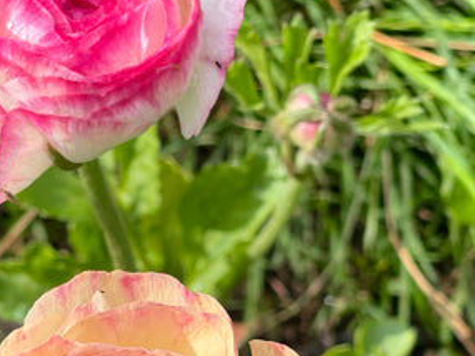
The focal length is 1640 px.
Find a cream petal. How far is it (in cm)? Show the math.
Pixel: (129, 293)
Opposite edges: (44, 295), (229, 316)
Span in pixels = sqrt((229 - 44)^2 + (316 - 295)^2) = 186 px
Physical span ≈ 3.2 cm
Distance from the camera = focal length * physical span / span in pixels = 1640 * 3.2 / 186 = 28.2 cm
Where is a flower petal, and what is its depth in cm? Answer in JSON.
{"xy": [214, 47], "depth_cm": 30.2}
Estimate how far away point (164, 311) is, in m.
0.275
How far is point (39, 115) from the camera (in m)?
0.288
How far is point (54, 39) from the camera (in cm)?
28.5
